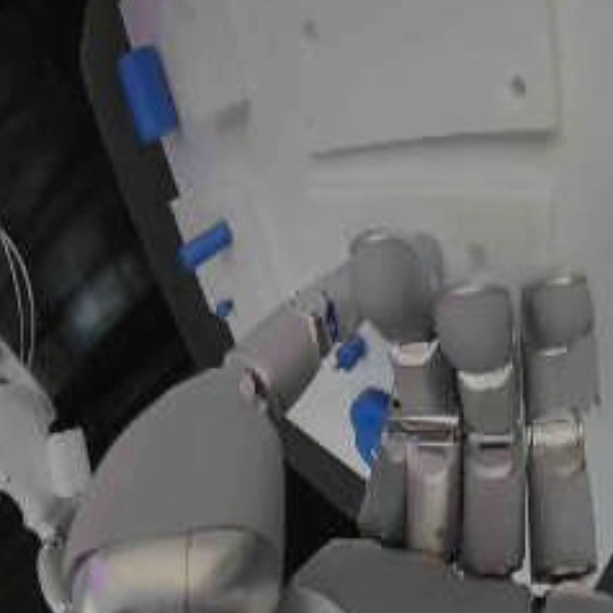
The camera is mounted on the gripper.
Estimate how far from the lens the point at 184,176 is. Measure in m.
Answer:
0.306
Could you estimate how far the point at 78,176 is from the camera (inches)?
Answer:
33.0
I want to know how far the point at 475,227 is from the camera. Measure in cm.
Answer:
10.9
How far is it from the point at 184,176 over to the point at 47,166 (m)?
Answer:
0.782
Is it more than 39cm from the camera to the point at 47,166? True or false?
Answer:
True
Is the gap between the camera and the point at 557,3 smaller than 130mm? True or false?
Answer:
True
